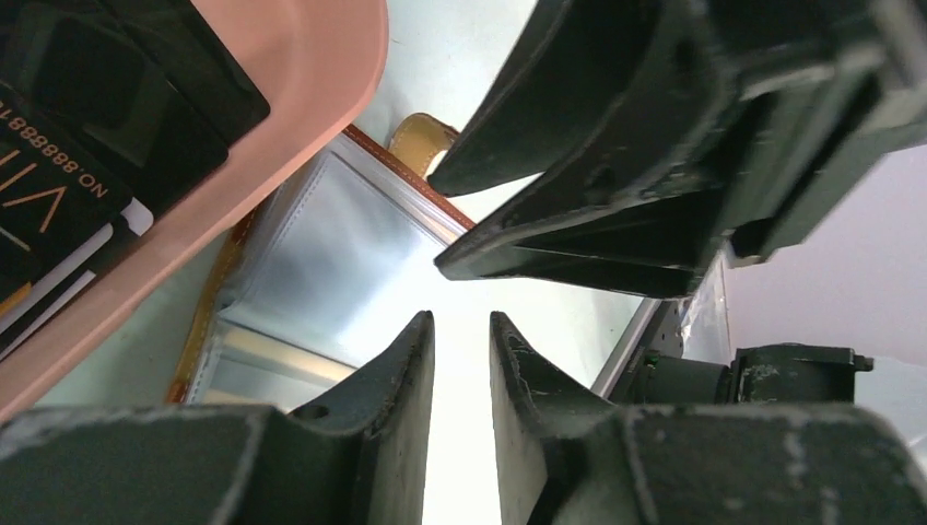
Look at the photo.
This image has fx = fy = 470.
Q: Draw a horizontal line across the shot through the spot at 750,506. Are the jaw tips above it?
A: yes
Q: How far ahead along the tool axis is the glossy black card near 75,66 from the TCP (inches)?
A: 0.8 inches
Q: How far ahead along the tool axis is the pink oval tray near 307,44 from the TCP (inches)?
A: 2.7 inches
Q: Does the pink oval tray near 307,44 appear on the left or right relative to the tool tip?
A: left
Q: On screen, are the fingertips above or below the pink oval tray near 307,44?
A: below
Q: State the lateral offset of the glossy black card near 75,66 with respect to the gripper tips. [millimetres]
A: 86 millimetres left
